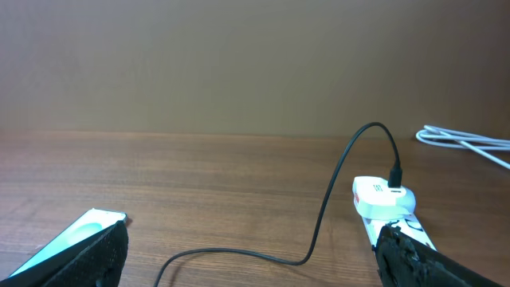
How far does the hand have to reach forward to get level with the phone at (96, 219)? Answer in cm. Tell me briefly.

I'd say 21.4 cm.

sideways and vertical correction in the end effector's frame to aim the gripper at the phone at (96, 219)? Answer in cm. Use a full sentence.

Move the gripper 22.4 cm to the left and 18.1 cm down.

